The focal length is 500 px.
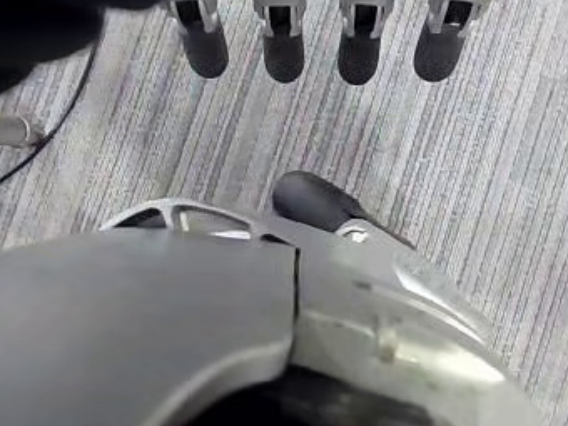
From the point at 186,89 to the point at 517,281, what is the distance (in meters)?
0.464

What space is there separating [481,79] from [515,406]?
526mm

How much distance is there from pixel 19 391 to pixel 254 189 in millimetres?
552

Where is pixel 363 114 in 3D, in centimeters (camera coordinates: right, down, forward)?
(9.8, -12.2, 61.5)

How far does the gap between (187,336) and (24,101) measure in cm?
65.8

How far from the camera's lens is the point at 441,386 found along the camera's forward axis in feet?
0.377

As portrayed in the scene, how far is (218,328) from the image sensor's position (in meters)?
0.102

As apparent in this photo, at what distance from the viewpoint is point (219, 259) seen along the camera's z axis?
138 mm

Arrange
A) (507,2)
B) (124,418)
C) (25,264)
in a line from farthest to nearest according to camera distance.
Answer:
(507,2) > (25,264) > (124,418)

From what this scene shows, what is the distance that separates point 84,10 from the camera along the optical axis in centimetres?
8.8

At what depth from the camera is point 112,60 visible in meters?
0.640

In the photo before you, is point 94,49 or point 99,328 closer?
point 99,328

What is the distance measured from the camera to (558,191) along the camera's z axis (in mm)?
599

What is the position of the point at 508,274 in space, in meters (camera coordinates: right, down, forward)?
(0.265, 0.071, 0.608)

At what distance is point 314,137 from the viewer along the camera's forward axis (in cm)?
62.1

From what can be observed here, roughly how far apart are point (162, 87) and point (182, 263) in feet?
1.811

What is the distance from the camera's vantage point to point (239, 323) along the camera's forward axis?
105 mm

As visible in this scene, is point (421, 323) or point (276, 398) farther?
point (421, 323)

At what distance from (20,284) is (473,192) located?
0.576 m

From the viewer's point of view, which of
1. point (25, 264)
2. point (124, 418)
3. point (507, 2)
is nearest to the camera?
point (124, 418)

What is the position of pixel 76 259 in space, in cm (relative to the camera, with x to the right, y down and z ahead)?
(-4.9, 1.1, 12.1)

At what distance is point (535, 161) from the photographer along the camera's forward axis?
60.0 centimetres

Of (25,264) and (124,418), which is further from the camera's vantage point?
(25,264)
